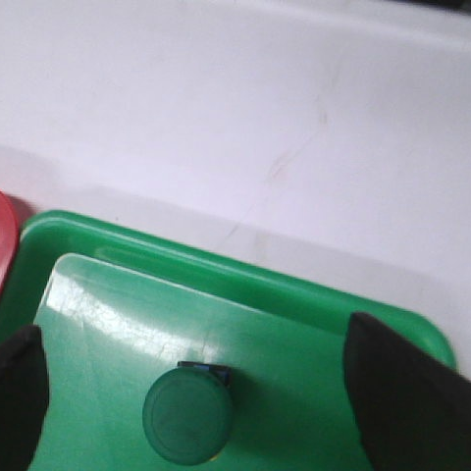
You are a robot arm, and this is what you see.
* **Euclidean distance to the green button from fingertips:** 9.4cm
